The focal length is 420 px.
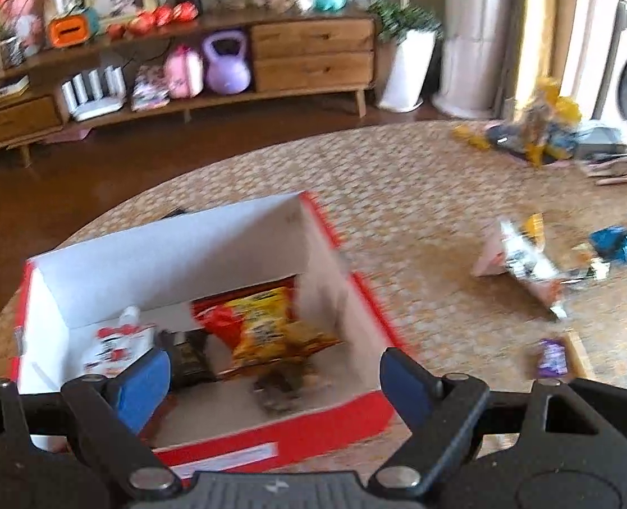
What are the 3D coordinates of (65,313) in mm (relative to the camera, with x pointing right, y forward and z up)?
(-256, 381, -62)

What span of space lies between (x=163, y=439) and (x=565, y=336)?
0.413 m

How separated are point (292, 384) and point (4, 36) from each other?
6.274 ft

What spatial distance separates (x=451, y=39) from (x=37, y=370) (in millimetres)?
1970

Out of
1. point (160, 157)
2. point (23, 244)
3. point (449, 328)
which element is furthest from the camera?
point (160, 157)

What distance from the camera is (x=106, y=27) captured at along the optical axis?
4.599ft

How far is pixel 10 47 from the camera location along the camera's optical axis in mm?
1276

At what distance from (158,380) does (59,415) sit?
4.5cm

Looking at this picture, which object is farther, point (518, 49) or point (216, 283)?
point (518, 49)

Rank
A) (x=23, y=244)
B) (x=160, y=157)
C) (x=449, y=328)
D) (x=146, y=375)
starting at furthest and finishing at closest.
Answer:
(x=160, y=157), (x=23, y=244), (x=449, y=328), (x=146, y=375)

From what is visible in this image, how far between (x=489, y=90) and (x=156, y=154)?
4.966 ft

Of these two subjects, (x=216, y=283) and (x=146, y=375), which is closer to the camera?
(x=146, y=375)

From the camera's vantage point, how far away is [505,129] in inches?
28.03

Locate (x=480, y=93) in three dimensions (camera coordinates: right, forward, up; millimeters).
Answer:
(791, 1752, 740)

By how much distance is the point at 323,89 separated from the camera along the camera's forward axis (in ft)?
5.549

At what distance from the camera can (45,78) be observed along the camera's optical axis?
1.437 metres

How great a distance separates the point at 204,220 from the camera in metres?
0.379

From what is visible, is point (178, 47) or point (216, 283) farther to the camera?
point (178, 47)

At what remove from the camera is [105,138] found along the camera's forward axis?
1724 millimetres

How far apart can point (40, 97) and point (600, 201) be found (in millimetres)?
1869

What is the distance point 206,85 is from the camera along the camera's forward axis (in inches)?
64.66

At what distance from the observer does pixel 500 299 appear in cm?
43.7

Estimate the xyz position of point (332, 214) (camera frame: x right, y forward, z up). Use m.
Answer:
(0.024, 0.543, 0.051)
